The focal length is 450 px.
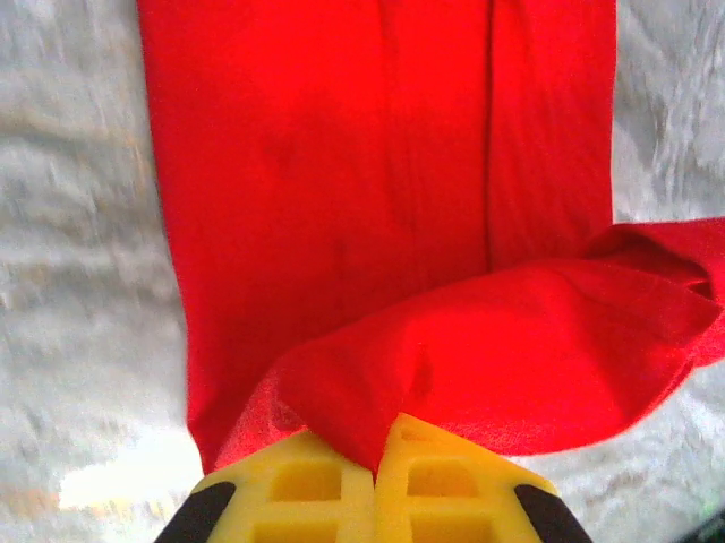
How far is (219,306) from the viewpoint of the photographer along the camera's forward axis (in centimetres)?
17.3

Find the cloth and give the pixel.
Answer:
(476, 352)

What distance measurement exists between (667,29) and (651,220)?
5.12 inches

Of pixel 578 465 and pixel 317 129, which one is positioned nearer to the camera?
pixel 317 129

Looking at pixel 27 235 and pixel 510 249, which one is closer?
pixel 27 235

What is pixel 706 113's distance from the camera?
1.110ft

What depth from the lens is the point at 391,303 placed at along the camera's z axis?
0.686ft

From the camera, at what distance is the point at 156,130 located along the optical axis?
0.157 meters

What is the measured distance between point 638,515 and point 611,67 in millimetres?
340

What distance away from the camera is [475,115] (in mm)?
225

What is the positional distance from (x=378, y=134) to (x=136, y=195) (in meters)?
0.104

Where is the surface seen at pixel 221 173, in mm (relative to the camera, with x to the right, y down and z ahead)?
(-56, -37, 168)

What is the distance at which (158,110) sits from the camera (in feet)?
0.512

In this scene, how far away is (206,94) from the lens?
0.531 ft

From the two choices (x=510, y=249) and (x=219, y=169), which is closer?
(x=219, y=169)

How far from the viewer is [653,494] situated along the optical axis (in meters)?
0.363

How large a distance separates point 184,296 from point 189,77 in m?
0.080

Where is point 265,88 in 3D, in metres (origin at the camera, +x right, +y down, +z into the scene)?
(-0.040, -0.071, 0.172)
